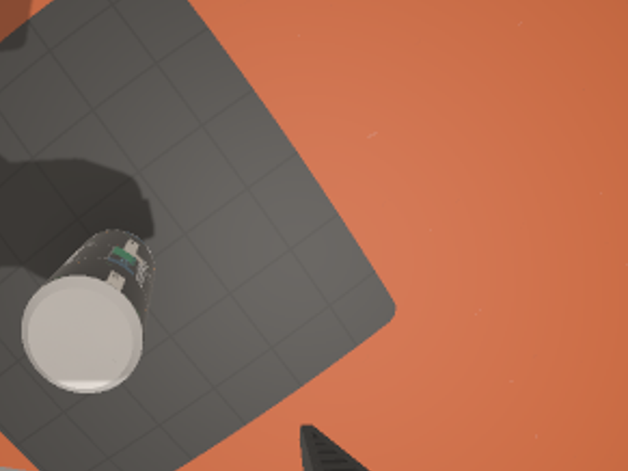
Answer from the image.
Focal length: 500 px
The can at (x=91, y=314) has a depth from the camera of 18.5 centimetres.
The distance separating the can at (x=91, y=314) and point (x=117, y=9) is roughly 20.9 centimetres.
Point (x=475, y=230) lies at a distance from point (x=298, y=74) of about 17.8 centimetres.
